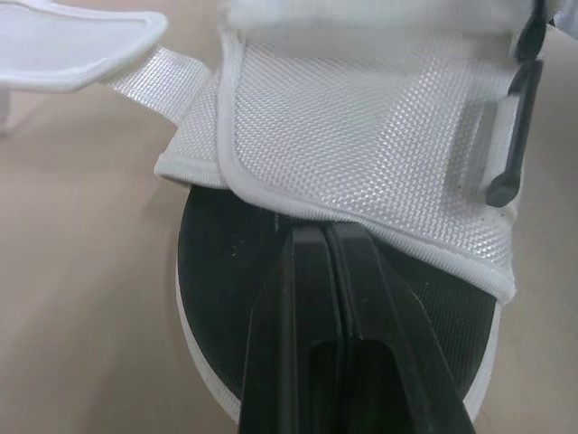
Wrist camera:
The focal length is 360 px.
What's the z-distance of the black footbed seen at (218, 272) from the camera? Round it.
0.10 m

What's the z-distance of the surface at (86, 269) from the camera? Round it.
0.12 m

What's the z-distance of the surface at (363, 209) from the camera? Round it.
0.09 m

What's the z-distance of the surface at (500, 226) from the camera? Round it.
0.09 m

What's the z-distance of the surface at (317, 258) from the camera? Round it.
0.07 m

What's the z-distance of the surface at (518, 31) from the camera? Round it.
0.11 m

